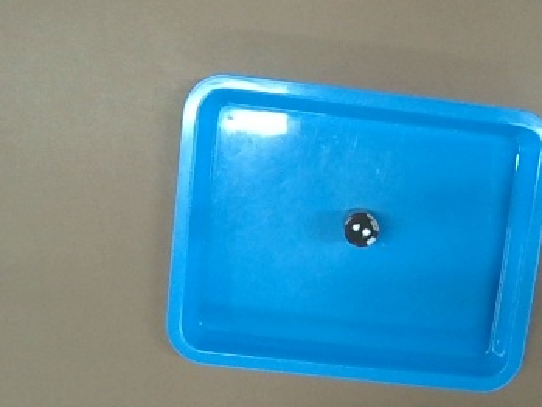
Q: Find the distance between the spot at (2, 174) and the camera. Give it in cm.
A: 59.6 cm
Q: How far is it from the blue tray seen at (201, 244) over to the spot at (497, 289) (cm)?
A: 28.8 cm
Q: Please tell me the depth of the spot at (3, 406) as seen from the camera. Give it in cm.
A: 62.0 cm
